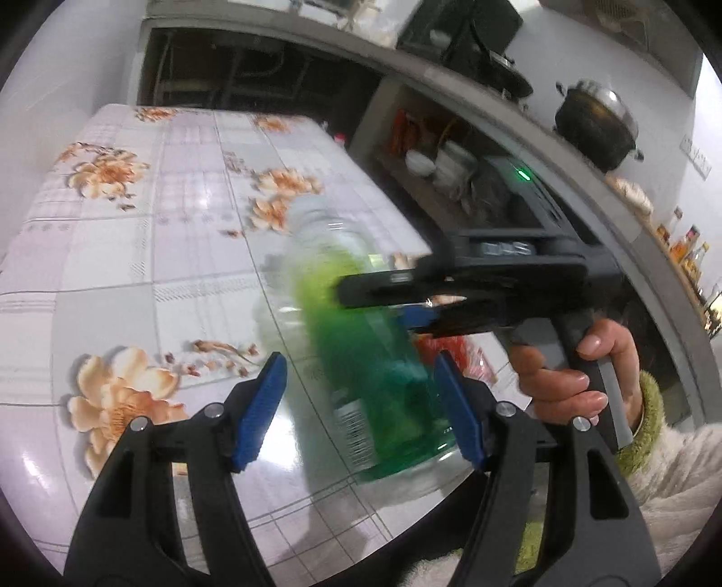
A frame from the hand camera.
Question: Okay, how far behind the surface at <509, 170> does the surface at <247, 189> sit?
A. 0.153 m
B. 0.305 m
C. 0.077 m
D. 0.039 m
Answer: A. 0.153 m

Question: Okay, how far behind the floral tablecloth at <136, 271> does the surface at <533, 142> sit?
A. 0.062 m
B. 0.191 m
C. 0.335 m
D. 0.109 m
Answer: C. 0.335 m

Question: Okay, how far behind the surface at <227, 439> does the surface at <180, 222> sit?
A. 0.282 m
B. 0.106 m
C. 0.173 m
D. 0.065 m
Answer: C. 0.173 m

